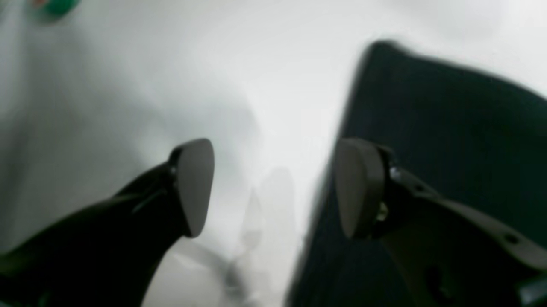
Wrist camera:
Q1. How far away from the viewer does point (x=180, y=283) sit? A rough figure will do. Tell me briefly.
A1. Approximately 0.18 meters.

Q2. What's the depth of point (x=35, y=192) in this frame? A rough figure will do. Tell me briefly.
A2. 0.19 meters or so.

Q3. Work out how far point (x=269, y=149) is from the camera's viewpoint. A rough figure will do. Tell me briefly.
A3. Estimated at 0.19 meters.

Q4. Estimate the distance between the camera and point (x=199, y=264). A rough figure will do. Tell me briefly.
A4. It's roughly 0.19 meters from the lens.

Q5. Camera-to-point (x=298, y=240) range? A rough figure will do. Tell me briefly.
A5. 0.18 meters, roughly.

Q6. What is the direct line distance between point (x=298, y=240) and point (x=35, y=192)? A rough figure will do. Tell me briefly.
A6. Straight line: 0.22 meters.

Q7. Compute the norm of the vector from point (x=285, y=188) to point (x=269, y=149). A rough figure will do. Tell me briefly.
A7. Approximately 0.03 meters.

Q8. How much distance lies between point (x=114, y=160) and point (x=180, y=283), point to point? A rough figure will do. Tell me briefly.
A8. Around 0.12 meters, point to point.

